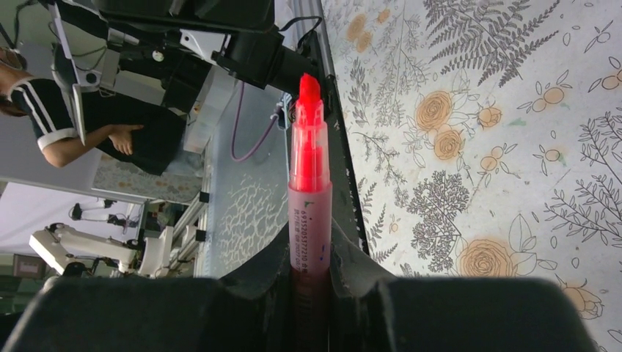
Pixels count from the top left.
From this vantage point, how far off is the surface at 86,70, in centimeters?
The surface at 86,70 sits about 73 centimeters away.
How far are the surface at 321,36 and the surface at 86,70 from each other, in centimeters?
58 centimeters or so.
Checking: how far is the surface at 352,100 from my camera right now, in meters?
That's 0.41 meters.
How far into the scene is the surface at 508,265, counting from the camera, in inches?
It's roughly 8 inches from the lens.
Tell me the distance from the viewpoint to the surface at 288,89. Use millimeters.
Close to 492 millimeters.
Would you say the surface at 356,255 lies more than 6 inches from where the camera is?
No.
